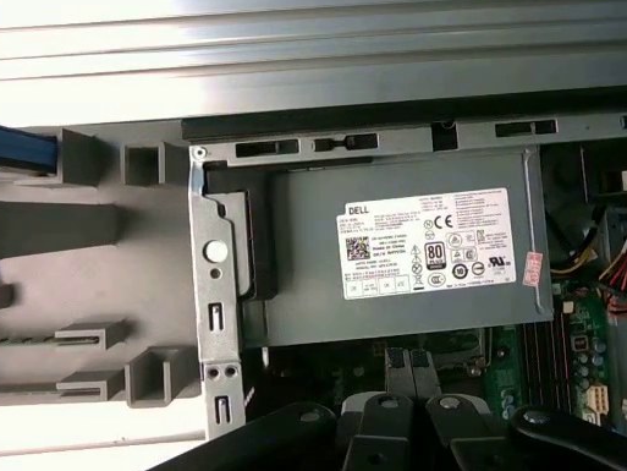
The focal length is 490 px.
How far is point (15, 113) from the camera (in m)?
0.37
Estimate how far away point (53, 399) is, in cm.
34.6
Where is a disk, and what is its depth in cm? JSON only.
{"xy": [17, 149], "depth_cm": 29.1}
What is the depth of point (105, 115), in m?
0.37
